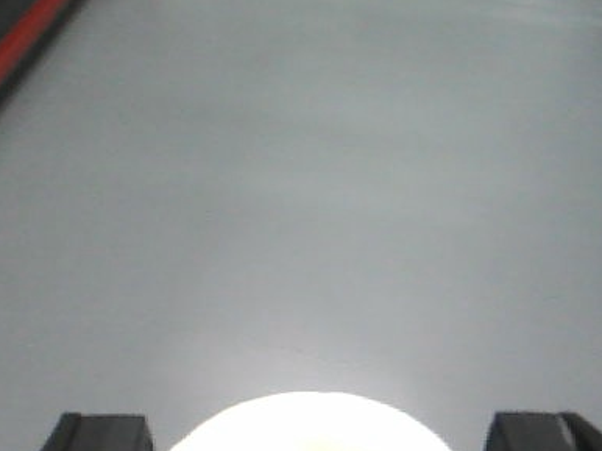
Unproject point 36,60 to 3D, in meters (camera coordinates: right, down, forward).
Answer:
(-0.710, -0.444, 2.155)

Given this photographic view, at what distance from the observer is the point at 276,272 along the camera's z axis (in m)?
1.627

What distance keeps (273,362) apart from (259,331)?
3.16 inches

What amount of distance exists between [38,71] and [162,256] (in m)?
0.792

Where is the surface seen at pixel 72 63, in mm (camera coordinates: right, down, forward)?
(-615, -437, 2158)

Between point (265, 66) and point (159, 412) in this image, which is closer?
point (159, 412)

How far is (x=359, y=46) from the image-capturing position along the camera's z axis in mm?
2366

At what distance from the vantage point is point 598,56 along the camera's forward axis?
2.475 metres

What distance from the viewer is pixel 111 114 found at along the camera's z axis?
6.520ft

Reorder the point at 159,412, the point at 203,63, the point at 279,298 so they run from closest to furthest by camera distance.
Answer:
the point at 159,412 < the point at 279,298 < the point at 203,63

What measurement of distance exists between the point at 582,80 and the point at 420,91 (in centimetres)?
53.3

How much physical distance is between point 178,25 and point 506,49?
99.9 centimetres

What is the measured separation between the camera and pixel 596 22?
2654 mm

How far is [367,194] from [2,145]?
0.860 meters

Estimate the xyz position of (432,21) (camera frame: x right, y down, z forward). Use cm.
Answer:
(42.2, -65.2, 252.7)

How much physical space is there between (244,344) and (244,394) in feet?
0.356

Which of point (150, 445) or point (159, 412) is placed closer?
point (150, 445)

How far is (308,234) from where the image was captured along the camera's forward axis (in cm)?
171.7

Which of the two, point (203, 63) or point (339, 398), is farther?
point (203, 63)

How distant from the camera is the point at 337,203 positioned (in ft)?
5.942

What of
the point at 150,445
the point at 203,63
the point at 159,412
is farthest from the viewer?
the point at 203,63

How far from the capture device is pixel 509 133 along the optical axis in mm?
2106

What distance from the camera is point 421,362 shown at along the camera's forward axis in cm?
148.6
